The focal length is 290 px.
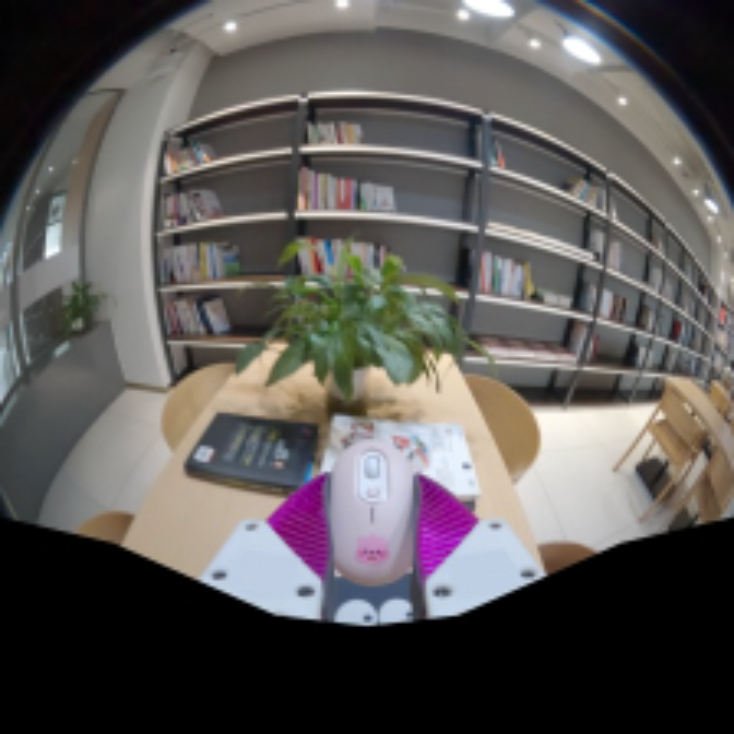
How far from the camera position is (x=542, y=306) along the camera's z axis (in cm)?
165.5

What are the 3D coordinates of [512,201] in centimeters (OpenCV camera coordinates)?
(102.6, -116.4, 158.4)

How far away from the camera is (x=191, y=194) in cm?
144.3

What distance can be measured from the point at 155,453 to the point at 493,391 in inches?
74.49

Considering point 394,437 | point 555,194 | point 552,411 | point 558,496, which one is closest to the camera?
point 394,437

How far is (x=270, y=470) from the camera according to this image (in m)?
0.462

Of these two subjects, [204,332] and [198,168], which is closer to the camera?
[198,168]

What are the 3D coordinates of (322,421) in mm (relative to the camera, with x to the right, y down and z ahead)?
(-104, 127, 651)

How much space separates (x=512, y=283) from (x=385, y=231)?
36.72 inches

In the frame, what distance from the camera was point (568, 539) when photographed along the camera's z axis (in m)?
0.961

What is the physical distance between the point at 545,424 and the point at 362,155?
90.41 inches

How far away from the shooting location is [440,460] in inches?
19.19

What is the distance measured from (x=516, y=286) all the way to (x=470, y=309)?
426 mm

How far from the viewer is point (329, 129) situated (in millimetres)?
1304

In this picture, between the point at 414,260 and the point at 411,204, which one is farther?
the point at 414,260

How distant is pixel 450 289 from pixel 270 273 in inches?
65.78

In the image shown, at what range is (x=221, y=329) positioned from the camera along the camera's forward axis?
1.969 metres

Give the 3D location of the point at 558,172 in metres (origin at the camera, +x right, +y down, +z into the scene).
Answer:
(1.478, -1.502, 1.410)

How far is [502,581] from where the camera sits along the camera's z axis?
6.3 cm

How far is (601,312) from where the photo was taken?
1.701 meters

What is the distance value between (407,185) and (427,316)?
5.129 feet

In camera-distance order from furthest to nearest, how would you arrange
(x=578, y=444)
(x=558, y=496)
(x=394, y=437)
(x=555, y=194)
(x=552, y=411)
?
(x=552, y=411) > (x=578, y=444) > (x=555, y=194) > (x=558, y=496) > (x=394, y=437)

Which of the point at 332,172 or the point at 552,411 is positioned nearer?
the point at 332,172
